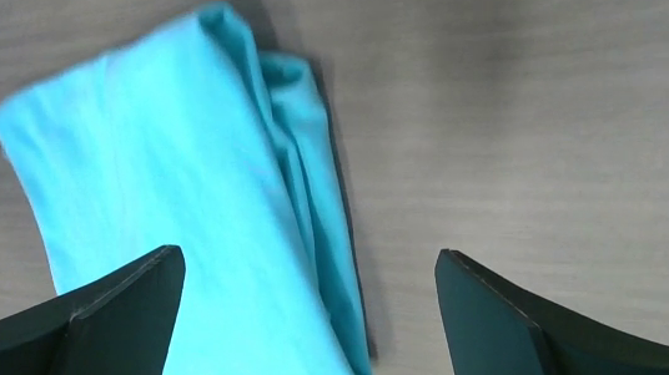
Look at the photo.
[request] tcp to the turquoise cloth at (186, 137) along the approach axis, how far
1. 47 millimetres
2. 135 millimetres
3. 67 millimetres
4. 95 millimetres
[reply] 4.
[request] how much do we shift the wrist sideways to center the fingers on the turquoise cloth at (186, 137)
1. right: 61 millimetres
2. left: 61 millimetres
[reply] 2.
